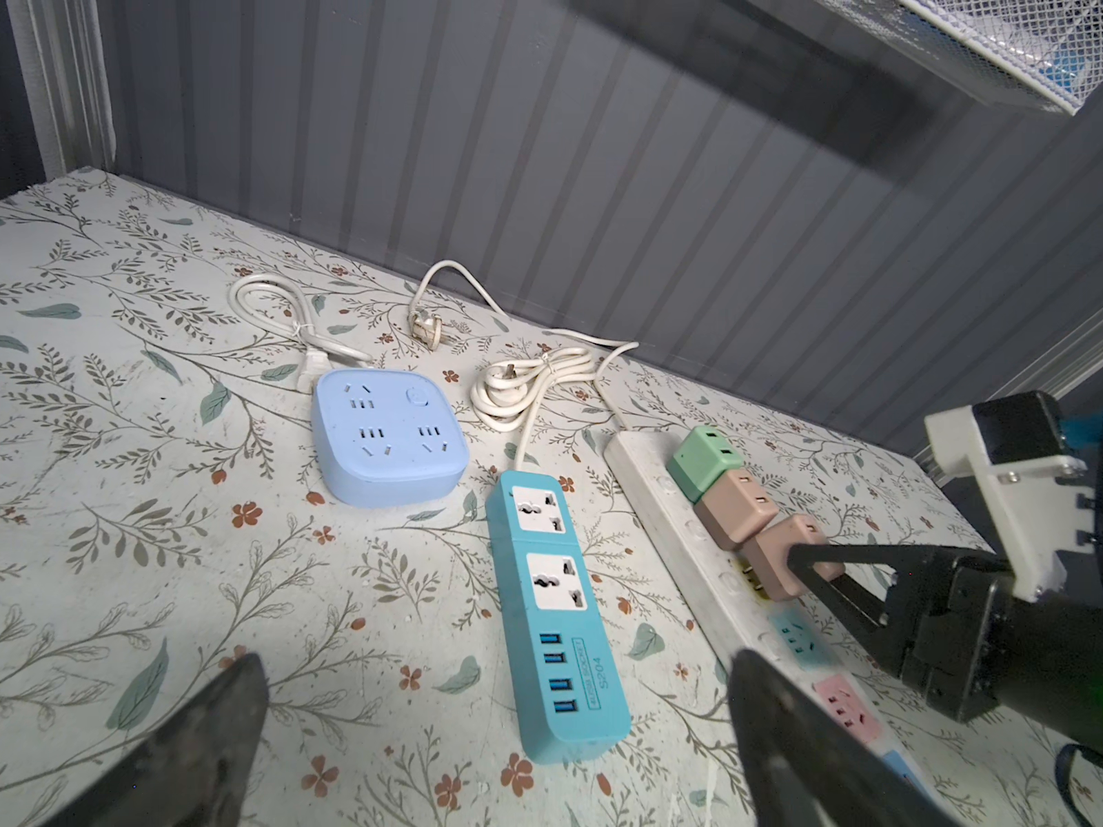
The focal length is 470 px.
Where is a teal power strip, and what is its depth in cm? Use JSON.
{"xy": [571, 704], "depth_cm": 23.5}
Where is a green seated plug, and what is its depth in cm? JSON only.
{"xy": [704, 457], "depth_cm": 36.7}
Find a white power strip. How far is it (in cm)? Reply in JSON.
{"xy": [741, 621], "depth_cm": 31.0}
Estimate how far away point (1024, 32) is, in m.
0.335
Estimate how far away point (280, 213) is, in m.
0.543
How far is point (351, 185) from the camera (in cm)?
52.3
